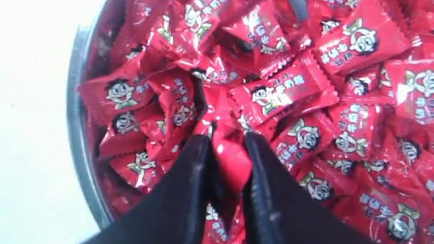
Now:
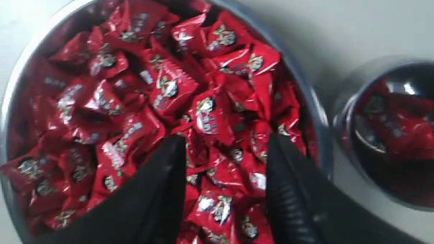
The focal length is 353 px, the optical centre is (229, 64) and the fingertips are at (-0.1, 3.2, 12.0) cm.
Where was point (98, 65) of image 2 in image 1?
out of view
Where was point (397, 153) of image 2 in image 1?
out of view
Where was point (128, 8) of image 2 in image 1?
out of view
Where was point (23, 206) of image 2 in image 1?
[94, 143]
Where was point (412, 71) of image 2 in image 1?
out of view
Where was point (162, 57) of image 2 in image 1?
out of view
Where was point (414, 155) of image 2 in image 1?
out of view
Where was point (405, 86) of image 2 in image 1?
out of view
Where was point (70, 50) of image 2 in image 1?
out of view
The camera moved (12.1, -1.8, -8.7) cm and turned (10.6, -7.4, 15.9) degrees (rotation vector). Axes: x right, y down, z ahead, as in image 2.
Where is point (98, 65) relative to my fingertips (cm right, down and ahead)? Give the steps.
Match in image 1: out of view, so can't triangulate
Depth ~ 26.4 cm
Right of the camera = (x - centre x) * depth / focal length = (98 - 229) * 26.4 / 353 = -9.8 cm
Down from the camera = (y - centre y) * depth / focal length = (65 - 64) * 26.4 / 353 = 0.1 cm
Offset = (right, down, depth) - fingertips = (-9.8, 0.1, 26.4) - (-0.1, 3.2, 12.0) = (-9.7, -3.1, 14.4) cm
Between the fingers? no
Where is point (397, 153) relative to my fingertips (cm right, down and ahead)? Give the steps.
Match in image 1: out of view, so can't triangulate
Depth ~ 20.7 cm
Right of the camera = (x - centre x) * depth / focal length = (397 - 229) * 20.7 / 353 = 9.9 cm
Down from the camera = (y - centre y) * depth / focal length = (153 - 64) * 20.7 / 353 = 5.2 cm
Offset = (right, down, depth) - fingertips = (9.9, 5.2, 20.7) - (-0.1, 3.2, 12.0) = (10.0, 2.0, 8.7) cm
Between the fingers? no
